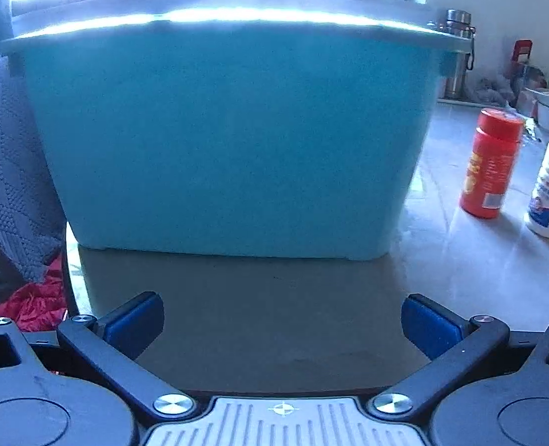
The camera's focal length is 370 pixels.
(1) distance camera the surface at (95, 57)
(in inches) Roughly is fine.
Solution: 7 in
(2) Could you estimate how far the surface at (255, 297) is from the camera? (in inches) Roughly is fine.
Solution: 10 in
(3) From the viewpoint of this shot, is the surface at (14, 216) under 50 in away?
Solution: yes
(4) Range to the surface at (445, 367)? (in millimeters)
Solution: 73 mm
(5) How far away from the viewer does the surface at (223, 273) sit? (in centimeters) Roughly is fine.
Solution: 28 cm
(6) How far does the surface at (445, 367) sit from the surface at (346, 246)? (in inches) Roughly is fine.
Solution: 8 in
